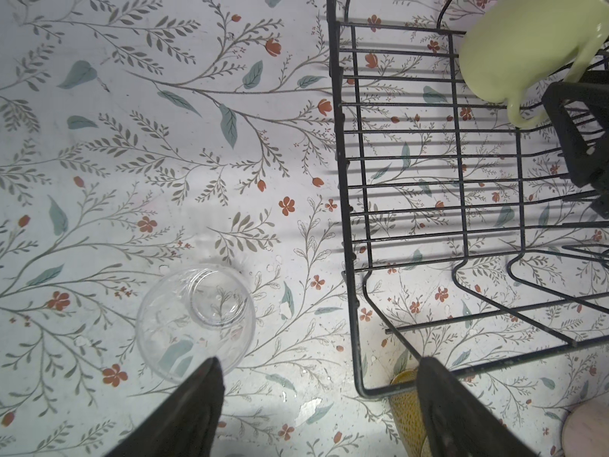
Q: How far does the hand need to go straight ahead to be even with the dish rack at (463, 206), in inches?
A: 7.0 in ahead.
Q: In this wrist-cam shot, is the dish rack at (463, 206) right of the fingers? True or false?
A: True.
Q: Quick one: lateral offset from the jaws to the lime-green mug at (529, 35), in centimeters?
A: Close to 16.6 cm right.
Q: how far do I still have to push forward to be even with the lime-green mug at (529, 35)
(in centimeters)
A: 19.1 cm or so.
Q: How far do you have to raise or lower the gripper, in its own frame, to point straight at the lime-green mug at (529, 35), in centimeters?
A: You'd move 12.4 cm up.
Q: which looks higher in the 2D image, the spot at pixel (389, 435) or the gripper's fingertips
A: In the 2D image, the gripper's fingertips appear higher than the spot at pixel (389, 435).
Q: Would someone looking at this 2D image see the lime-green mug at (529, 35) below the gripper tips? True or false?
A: False.
